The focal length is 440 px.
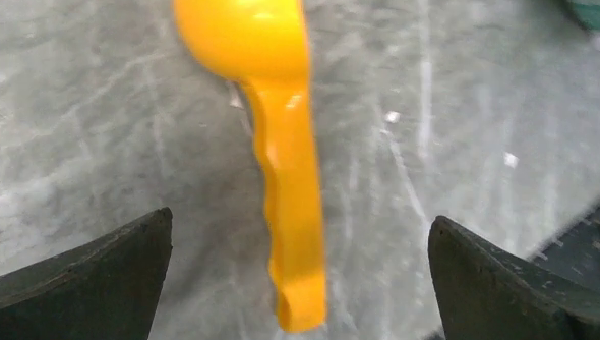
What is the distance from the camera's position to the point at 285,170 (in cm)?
18.5

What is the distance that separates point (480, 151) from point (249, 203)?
0.532 ft

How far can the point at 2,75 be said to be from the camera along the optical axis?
166 millimetres

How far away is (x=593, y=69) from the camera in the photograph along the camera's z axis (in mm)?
344

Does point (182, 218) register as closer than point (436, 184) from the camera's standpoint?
Yes

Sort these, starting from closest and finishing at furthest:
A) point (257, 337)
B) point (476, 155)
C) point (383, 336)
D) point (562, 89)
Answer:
point (257, 337) → point (383, 336) → point (476, 155) → point (562, 89)

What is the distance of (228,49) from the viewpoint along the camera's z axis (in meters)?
0.162

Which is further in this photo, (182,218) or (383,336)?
(383,336)

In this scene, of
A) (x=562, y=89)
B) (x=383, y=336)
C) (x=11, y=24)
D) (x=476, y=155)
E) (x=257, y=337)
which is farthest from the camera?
(x=562, y=89)

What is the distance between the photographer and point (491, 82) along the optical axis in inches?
11.35

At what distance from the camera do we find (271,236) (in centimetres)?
21.6

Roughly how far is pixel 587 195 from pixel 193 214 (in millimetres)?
313

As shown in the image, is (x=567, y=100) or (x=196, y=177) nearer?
(x=196, y=177)

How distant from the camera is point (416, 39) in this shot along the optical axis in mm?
258

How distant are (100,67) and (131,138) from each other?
3.1cm

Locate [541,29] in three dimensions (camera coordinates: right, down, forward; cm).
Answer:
(17.7, -10.3, 31.2)

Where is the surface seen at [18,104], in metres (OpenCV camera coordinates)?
(-0.106, -0.025, 0.168)

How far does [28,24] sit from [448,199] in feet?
0.763

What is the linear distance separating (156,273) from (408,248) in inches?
6.34

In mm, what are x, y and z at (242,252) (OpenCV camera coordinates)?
(-27, 39, 209)

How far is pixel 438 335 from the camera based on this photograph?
0.267m

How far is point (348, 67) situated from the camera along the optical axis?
23.6 cm

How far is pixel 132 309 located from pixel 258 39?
9.9 centimetres
